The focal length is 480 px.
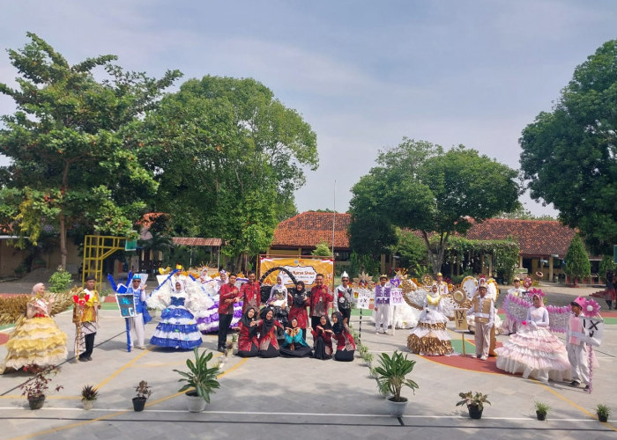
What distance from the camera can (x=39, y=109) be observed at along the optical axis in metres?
25.1

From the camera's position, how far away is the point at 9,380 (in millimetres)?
10008

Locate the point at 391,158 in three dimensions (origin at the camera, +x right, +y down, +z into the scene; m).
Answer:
(6.26, -4.60, 36.16)

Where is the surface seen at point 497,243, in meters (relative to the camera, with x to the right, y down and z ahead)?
(16.37, 2.02, 41.69)

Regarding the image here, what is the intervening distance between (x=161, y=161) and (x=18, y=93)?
338 inches

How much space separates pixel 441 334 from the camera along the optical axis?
13.4 meters

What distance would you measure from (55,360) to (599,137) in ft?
93.8

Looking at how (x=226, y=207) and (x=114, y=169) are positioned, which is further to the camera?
(x=226, y=207)

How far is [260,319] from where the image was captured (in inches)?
512

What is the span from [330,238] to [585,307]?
3602 cm

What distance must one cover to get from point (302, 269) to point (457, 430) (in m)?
13.7

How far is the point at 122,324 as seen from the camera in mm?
17578

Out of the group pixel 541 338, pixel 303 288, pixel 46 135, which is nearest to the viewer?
pixel 541 338

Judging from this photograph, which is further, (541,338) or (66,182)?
(66,182)

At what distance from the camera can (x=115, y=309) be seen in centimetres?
2175

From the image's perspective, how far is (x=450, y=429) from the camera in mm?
7898

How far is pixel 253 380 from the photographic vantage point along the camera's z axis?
10453 mm

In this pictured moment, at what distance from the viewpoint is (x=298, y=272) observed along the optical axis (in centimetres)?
2117

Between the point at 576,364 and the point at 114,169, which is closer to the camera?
the point at 576,364

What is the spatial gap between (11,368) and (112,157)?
687 inches

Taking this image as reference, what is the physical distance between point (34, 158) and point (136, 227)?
8201 mm

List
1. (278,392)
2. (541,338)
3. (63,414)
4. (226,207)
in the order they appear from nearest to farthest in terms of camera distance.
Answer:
(63,414)
(278,392)
(541,338)
(226,207)

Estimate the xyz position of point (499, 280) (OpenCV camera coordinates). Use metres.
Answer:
(16.75, 5.30, 42.25)
